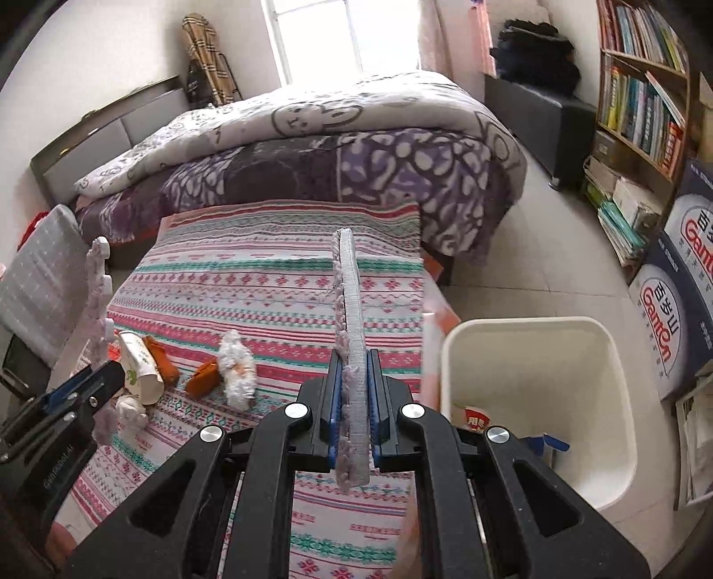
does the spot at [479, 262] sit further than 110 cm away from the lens no
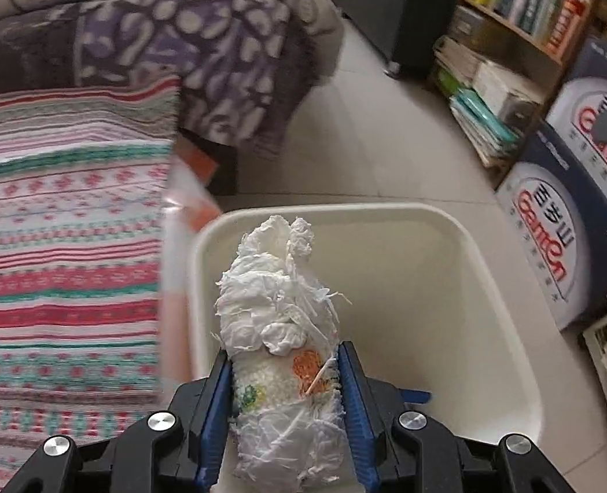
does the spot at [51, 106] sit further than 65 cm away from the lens no
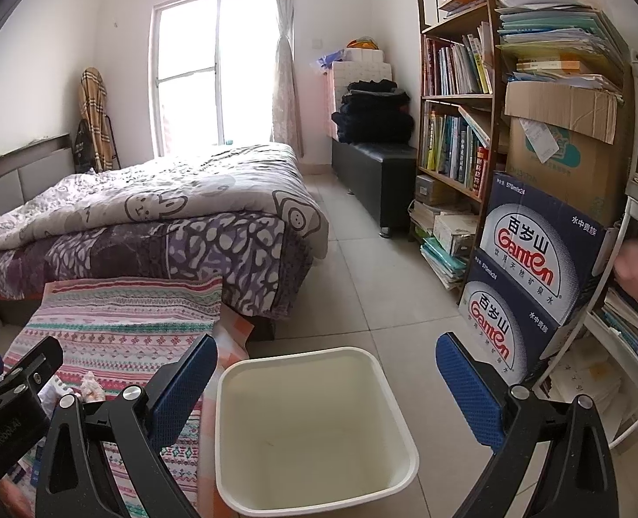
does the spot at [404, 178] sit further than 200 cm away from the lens no
